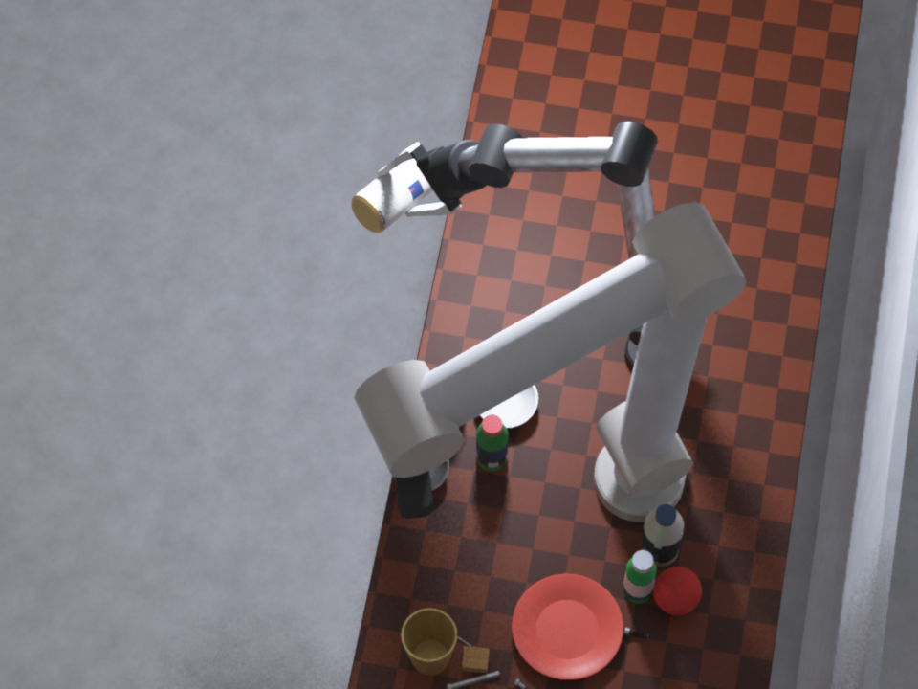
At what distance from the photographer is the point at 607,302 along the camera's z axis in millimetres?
3131

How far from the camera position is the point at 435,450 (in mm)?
3173

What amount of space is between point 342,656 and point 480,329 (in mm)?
924

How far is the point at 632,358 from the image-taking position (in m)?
3.838

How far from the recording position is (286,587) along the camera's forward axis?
15.177ft

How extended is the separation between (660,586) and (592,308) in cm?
67.1

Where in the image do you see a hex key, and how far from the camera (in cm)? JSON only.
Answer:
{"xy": [472, 680], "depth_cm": 365.2}

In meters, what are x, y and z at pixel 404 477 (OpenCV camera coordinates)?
(-0.070, 0.168, 3.204)

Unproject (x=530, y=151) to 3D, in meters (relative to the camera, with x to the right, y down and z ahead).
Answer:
(0.096, -0.259, 3.383)

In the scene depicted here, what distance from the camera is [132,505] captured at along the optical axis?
184.89 inches

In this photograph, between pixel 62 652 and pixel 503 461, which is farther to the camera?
pixel 62 652

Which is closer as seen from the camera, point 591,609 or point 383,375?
point 383,375

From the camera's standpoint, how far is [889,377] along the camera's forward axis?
12.038ft

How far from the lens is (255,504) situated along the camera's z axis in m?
4.695

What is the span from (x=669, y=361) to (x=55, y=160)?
6.690 ft

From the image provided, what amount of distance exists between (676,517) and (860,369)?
2.454 ft

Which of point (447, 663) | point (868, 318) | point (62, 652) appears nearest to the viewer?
point (447, 663)

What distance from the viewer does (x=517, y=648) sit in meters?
3.661
